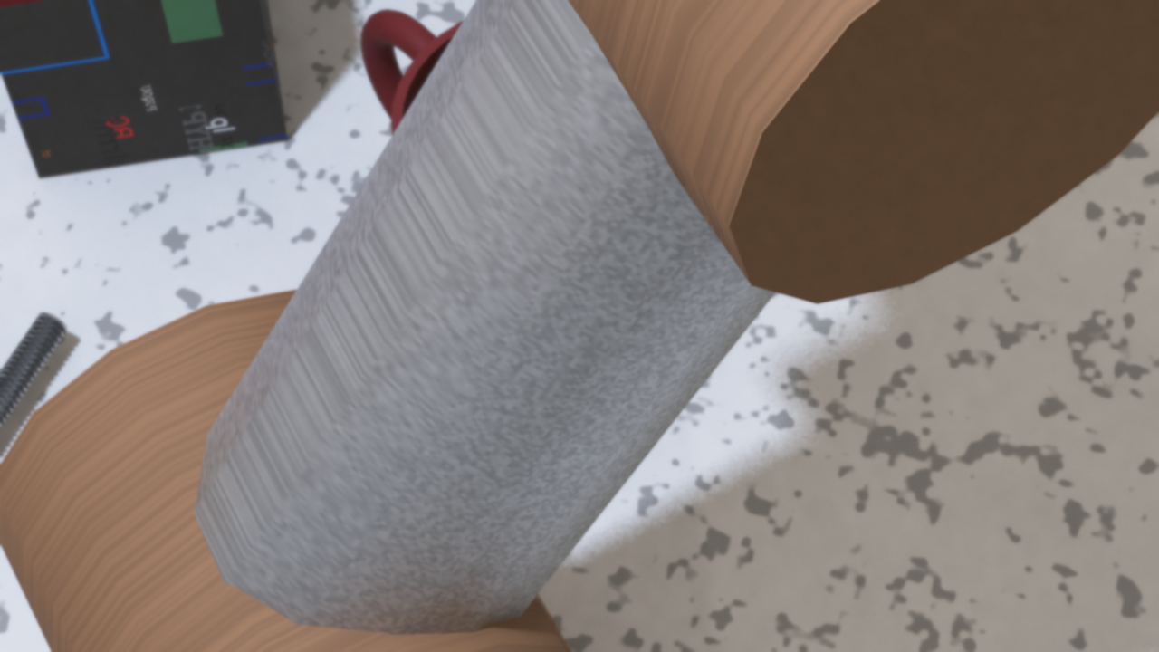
**Is distance camera to the spot at x=352, y=574 smaller than 60 cm? True or false?**
true

**Is the spot at x=4, y=580 nearer the camera than the spot at x=135, y=632 is? True or false?**
false

**I want to know how far the spot at x=522, y=423 is from the camera. [centimeters]**
43.8 cm

